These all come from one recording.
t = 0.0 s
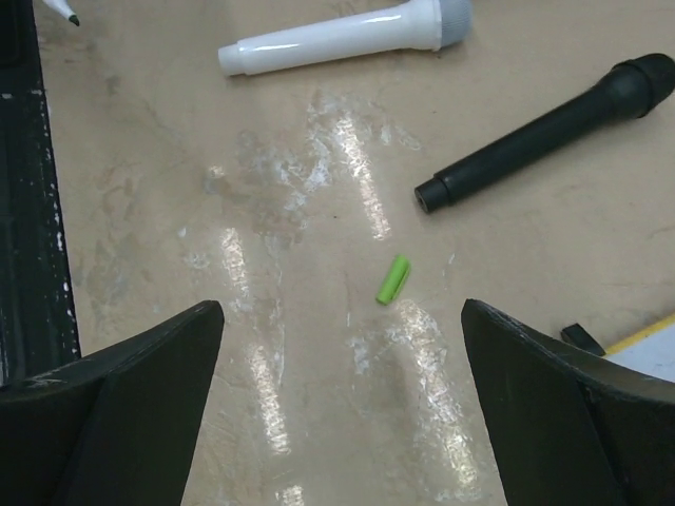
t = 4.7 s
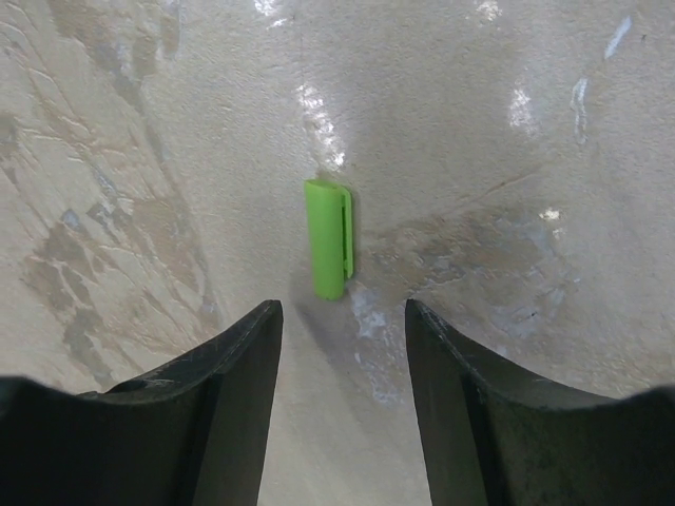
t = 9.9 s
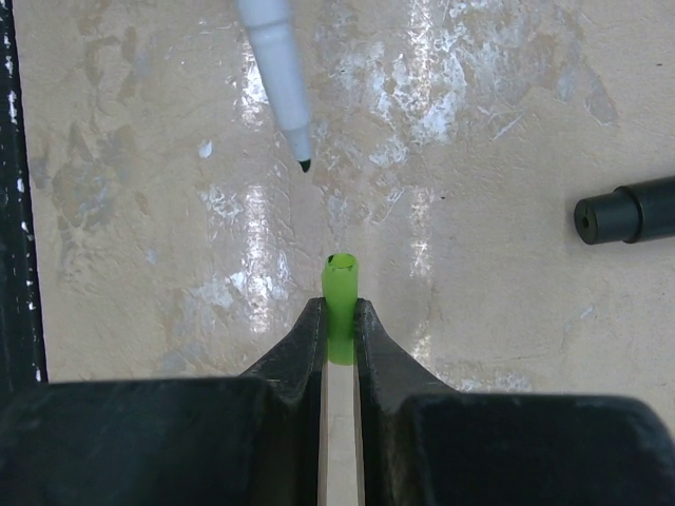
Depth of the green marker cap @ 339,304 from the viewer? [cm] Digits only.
13.5
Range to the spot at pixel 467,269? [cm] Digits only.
23.6
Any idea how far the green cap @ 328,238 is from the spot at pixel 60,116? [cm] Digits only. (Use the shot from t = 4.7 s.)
11.2
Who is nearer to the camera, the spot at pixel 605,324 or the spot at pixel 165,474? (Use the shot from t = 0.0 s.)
spot at pixel 165,474
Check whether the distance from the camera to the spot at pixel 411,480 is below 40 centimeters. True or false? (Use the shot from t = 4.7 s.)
true
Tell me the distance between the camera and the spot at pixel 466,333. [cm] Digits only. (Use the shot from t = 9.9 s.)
23.9
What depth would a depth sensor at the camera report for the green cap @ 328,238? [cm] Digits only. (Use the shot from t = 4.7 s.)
14.2
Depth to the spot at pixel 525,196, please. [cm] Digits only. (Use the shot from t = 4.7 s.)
12.8
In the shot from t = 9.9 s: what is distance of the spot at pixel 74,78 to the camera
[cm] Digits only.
23.6
